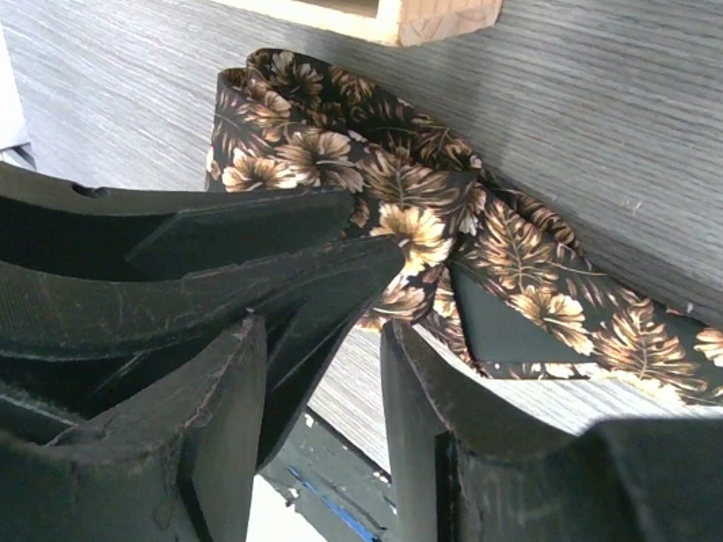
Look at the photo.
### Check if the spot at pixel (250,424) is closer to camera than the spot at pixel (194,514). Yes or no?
no

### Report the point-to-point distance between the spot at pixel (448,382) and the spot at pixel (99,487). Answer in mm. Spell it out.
sixty-three millimetres

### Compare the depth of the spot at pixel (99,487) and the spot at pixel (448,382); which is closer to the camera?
the spot at pixel (99,487)

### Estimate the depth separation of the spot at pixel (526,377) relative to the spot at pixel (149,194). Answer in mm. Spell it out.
fifty-six millimetres

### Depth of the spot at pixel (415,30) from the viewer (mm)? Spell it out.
one hundred forty-three millimetres

